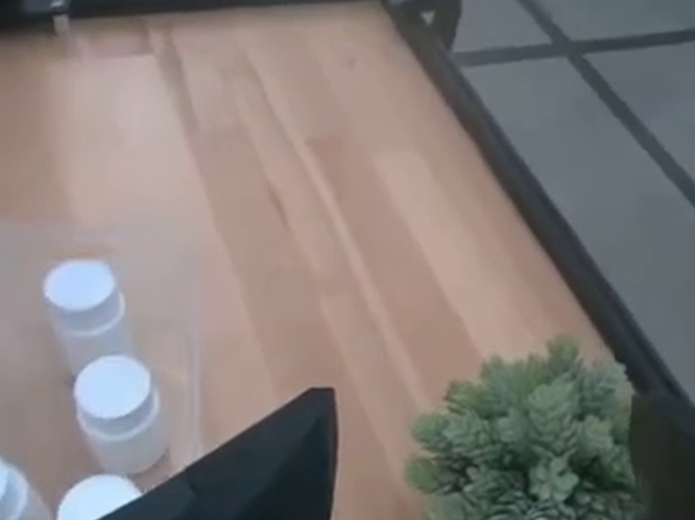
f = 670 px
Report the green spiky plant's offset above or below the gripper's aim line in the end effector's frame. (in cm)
Roughly 11.7 cm down.
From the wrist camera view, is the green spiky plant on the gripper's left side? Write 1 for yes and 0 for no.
0
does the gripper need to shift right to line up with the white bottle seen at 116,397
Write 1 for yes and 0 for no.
0
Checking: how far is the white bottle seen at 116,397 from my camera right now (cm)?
Close to 33.7 cm.
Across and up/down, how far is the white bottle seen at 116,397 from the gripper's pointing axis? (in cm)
Move 16.4 cm left and 9.9 cm down.
